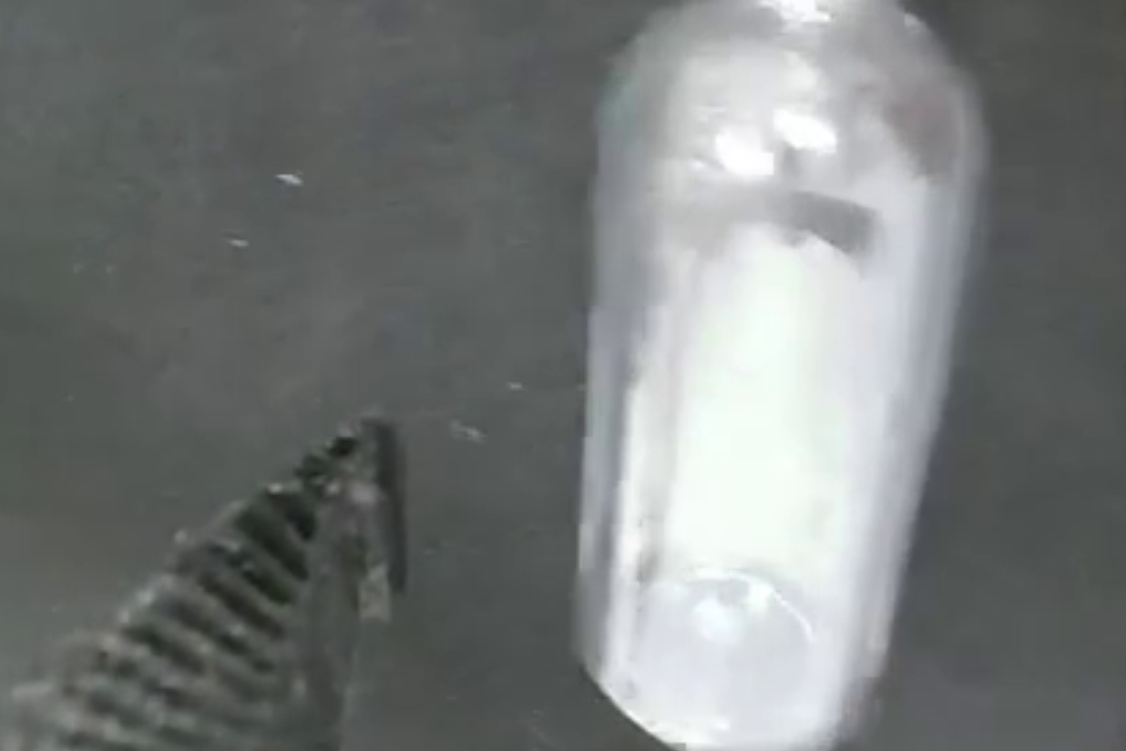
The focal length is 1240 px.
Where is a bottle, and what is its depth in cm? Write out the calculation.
Pixel: (793, 135)
Edge pixels: (593, 294), (954, 312)
Size in the image = √((954 - 593)² + (312 - 294)²) = 361 px
Physical size ≈ 5.1 cm
Depth = focal length · physical size / size in the image = 1240 · 5.1 / 361 = 17.5 cm
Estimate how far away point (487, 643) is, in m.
0.213
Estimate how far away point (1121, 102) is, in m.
0.162
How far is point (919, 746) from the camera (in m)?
0.212
